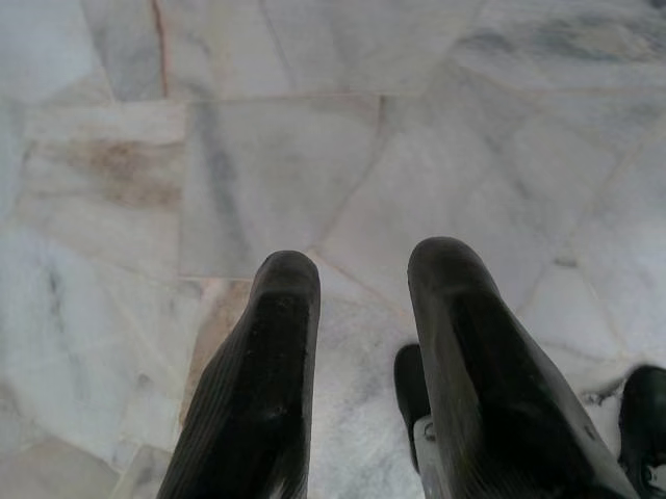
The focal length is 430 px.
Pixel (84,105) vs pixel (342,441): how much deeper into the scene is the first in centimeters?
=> 14.5 cm
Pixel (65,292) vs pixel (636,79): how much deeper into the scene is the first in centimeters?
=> 13.3 cm
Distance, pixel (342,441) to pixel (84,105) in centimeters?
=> 77.2 cm
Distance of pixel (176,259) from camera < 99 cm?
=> Yes
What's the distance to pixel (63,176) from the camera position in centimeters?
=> 79.6 cm
